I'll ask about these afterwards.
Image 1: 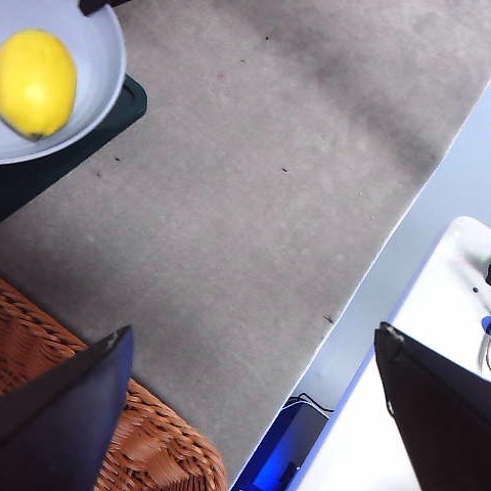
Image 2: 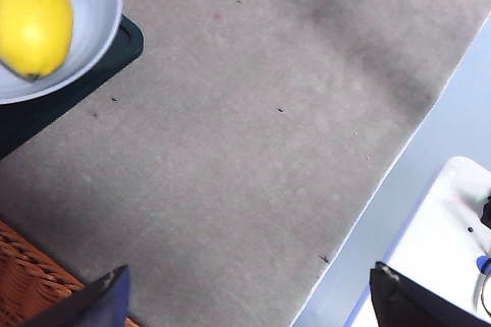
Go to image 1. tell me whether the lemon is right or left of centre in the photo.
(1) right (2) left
(2) left
